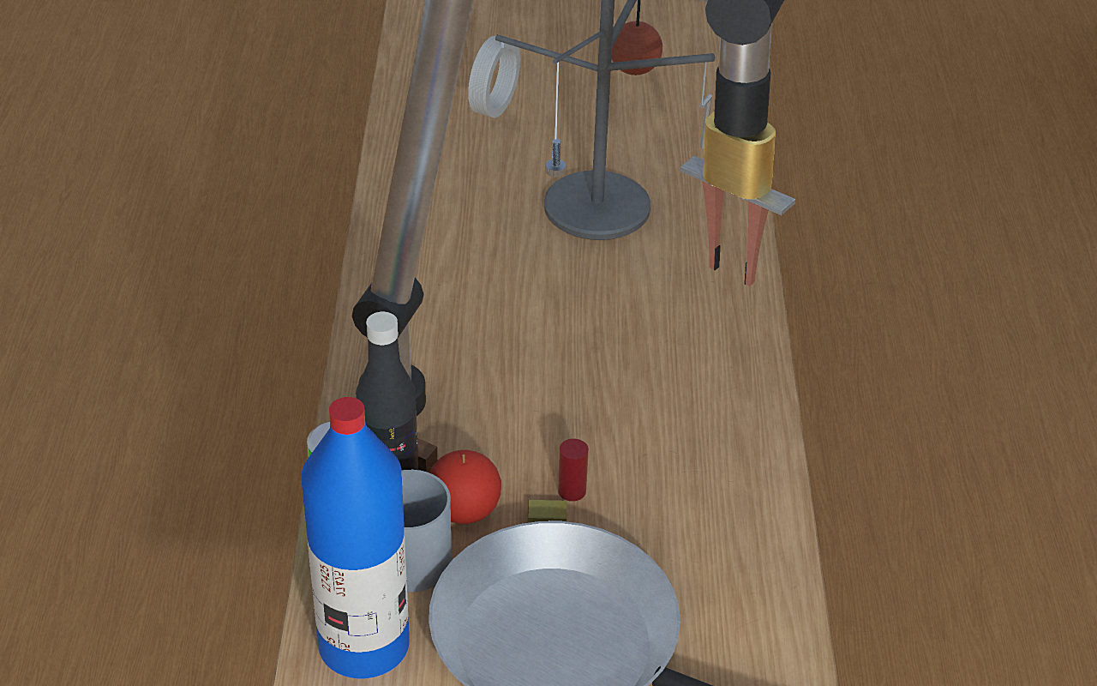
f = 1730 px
How far would I have to move to get from the point at 959,472 to the bolt seen at 555,164 in a straight line?
Roughly 1.06 meters.
Give me the depth of the block seen at 546,510.
Roughly 1.79 meters.
hey which is further back, the bottle seen at 356,546 or the bolt seen at 555,164
The bolt.
From this vantage point, how far off is the ball seen at 637,45?
Roughly 2.12 meters.
Find the distance between the ball seen at 637,45 and the block seen at 546,510.
Roughly 0.64 meters.
distance camera the point at 959,472
Roughly 2.74 meters.
Not the pixel distance, the real one: how far is the bottle seen at 356,546 from the point at 435,460?
Roughly 0.34 meters.
How much farther off is the point at 634,315 than the point at 519,563?
Roughly 0.31 meters.
